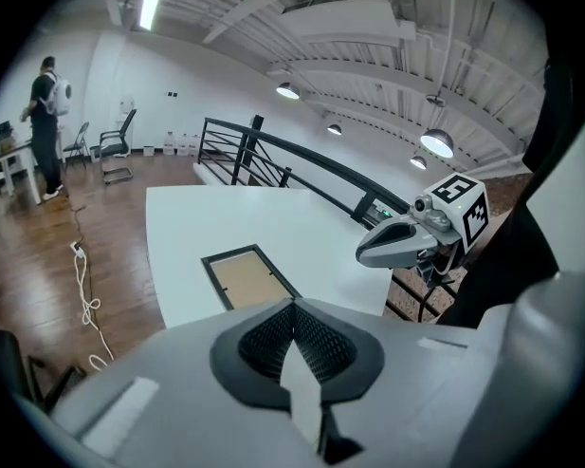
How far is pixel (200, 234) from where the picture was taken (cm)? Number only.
25.9
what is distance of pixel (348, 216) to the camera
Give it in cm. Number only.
69.5
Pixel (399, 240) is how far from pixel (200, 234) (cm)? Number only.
33.1
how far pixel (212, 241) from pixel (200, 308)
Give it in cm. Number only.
13.3
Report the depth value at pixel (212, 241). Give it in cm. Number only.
26.1
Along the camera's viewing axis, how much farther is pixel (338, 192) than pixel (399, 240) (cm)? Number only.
411.8
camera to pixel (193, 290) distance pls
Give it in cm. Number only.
17.8
